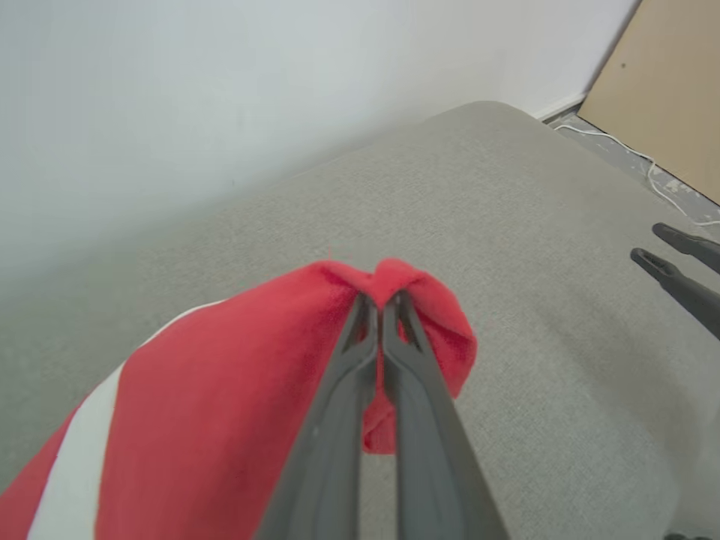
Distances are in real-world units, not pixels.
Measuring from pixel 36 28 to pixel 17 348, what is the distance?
258 mm

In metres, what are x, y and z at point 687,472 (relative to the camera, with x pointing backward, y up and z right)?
(-0.291, -0.171, 0.275)

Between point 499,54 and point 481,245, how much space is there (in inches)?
19.78

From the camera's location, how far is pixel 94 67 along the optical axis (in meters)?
0.33

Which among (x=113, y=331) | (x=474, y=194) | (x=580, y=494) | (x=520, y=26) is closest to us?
(x=580, y=494)

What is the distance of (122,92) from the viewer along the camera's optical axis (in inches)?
14.14

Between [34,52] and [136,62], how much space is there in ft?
0.26

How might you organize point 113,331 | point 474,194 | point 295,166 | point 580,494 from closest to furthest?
point 580,494 → point 113,331 → point 474,194 → point 295,166

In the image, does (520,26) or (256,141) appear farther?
(520,26)

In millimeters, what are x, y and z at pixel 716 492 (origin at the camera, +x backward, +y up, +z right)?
(-574, -377, 599)

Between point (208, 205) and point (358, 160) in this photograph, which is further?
point (208, 205)

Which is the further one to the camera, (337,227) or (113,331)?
(337,227)

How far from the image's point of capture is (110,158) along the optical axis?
397 millimetres

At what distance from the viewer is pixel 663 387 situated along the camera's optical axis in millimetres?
322

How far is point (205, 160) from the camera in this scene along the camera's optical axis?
46.8cm

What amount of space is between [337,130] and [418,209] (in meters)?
0.24

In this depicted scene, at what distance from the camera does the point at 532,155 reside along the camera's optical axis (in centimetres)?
49.1

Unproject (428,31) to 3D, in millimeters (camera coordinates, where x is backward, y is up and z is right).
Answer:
(-533, 359, 102)

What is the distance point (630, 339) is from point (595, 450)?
0.401 ft

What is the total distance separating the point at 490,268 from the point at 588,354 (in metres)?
0.12

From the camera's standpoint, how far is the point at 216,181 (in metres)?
0.50

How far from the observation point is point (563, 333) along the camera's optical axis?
33.2cm

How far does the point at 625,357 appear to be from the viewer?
0.33m
